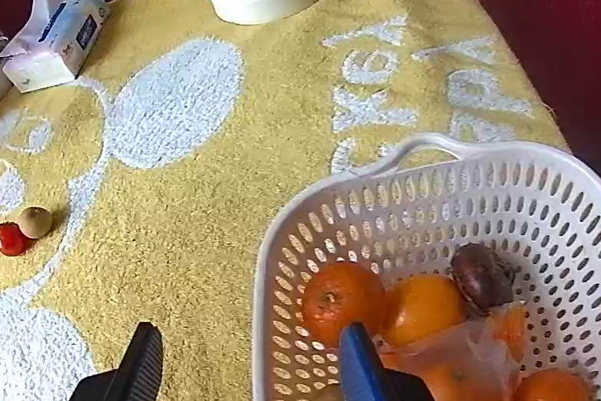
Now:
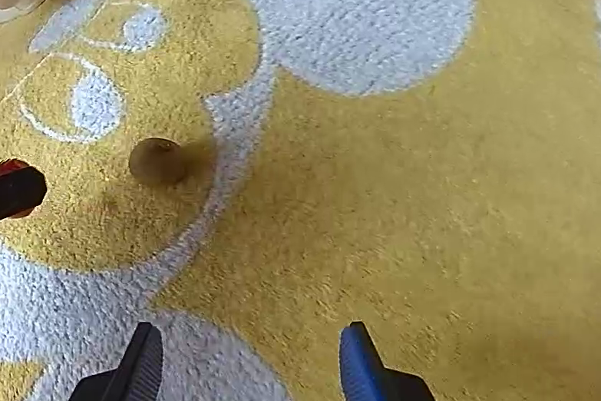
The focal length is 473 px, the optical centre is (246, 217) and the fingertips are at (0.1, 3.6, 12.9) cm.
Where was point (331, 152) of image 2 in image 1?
[129, 206]
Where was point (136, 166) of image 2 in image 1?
[25, 226]
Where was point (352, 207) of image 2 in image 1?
[134, 237]
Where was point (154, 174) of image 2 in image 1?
[34, 230]
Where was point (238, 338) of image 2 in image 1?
[67, 319]
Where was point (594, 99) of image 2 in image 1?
[314, 140]
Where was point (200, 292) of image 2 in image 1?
[51, 296]
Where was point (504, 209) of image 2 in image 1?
[225, 227]
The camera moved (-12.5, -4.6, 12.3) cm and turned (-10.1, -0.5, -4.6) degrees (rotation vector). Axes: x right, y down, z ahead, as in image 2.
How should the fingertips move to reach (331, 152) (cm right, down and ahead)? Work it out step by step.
In image 1: (129, 206)
Lens distortion: small
Corrected for the turn = (129, 206) rotated by (10.1, 0.5, 4.6) degrees = (136, 112)
Disparity in x = 136 - 331 = -195 px
Pixels from centre = 136 - 246 = -110 px
Depth = (focal length · move right - pixels from centre · move ahead) / disparity = (473 · (-12.5) - (-110) · 12.3) / (-195) = (-5912.5 - (-1353)) / (-195) = -4559.5 / (-195) = 23.4 cm
Right of the camera = (x - centre x) · depth / focal length = (331 - 246) · 23.4 / 473 = 4.2 cm
Down from the camera = (y - centre y) · depth / focal length = (152 - 217) · 23.4 / 473 = -3.2 cm
From the fingertips = (right, down, depth) - fingertips = (4.2, -3.2, 23.4) - (0.1, 3.6, 12.9) = (4.1, -6.8, 10.5) cm
Between the fingers? no
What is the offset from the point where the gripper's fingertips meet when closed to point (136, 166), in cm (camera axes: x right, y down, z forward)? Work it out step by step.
In image 1: (25, 226)
Lens distortion: too large to triangulate
Depth ≈ 23.3 cm
Right of the camera ≈ -5.6 cm
Down from the camera ≈ -2.6 cm
From the fingertips = (right, down, depth) - fingertips = (-5.6, -2.6, 23.3) - (0.1, 3.6, 12.9) = (-5.7, -6.2, 10.4) cm
Between the fingers? no
